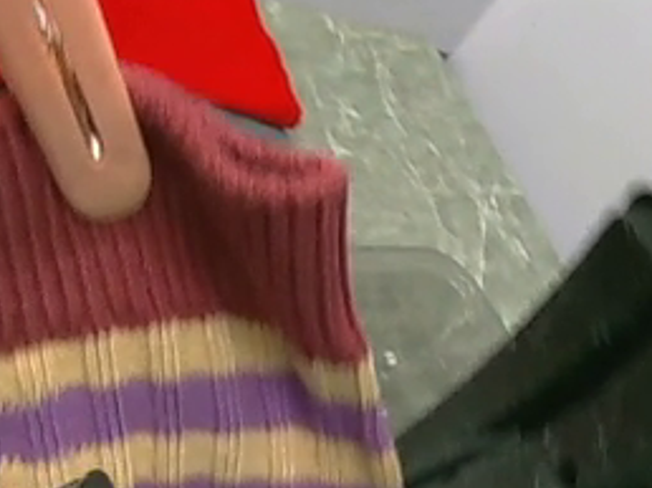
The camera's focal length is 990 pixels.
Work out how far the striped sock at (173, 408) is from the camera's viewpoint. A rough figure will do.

~177 mm

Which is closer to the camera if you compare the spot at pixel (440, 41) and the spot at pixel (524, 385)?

the spot at pixel (524, 385)

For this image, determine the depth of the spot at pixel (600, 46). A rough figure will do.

~1053 mm

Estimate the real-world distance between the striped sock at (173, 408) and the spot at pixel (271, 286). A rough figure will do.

~30 mm

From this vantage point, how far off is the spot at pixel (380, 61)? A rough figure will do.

~1076 mm

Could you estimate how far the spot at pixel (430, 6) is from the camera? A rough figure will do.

~1134 mm

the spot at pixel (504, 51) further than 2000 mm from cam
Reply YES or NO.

NO

